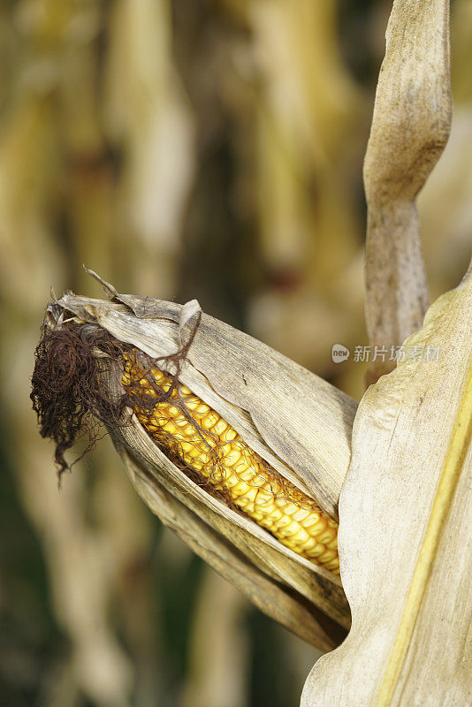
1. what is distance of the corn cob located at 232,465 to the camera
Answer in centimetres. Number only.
37.6
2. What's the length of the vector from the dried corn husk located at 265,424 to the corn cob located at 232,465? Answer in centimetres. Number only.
2.5
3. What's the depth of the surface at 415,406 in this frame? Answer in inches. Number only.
14.5
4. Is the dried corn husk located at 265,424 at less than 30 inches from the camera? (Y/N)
Y
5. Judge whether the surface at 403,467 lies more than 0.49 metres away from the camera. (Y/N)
N
